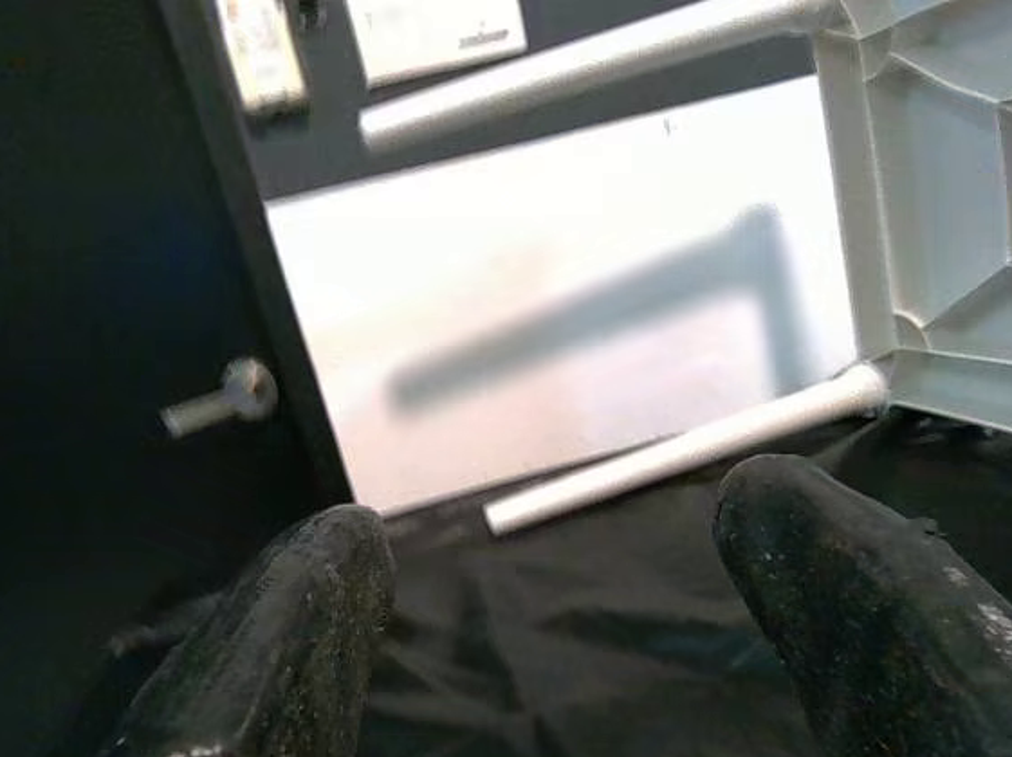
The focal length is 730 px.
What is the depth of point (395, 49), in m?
0.658
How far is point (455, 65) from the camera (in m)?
0.670
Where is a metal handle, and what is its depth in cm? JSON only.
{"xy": [220, 399], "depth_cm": 79.9}
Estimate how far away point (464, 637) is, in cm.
48.7
